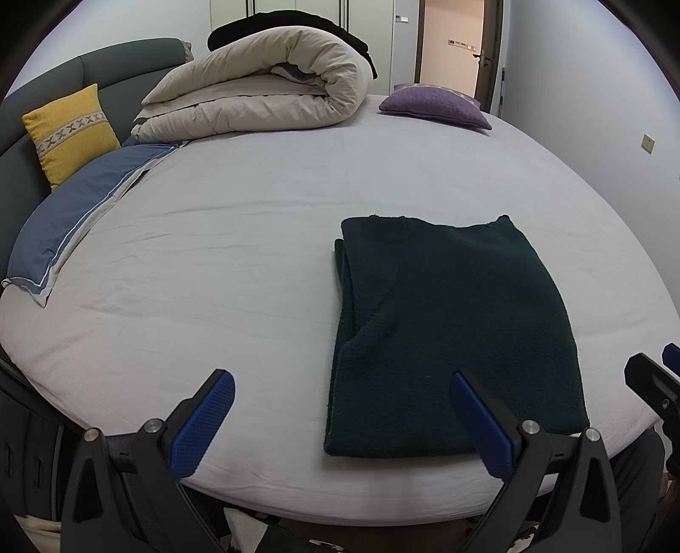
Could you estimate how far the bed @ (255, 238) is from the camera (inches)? Roughly 13.1 inches from the viewpoint.
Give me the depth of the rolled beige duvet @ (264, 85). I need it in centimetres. Maybe 61.1 centimetres.
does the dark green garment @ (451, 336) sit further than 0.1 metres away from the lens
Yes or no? Yes.
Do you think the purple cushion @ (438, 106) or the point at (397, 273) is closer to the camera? Should be the point at (397, 273).
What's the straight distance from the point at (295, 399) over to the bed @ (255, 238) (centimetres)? Roughly 22.0 centimetres in a straight line.
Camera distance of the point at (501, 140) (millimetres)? Roughly 711 millimetres from the viewpoint.
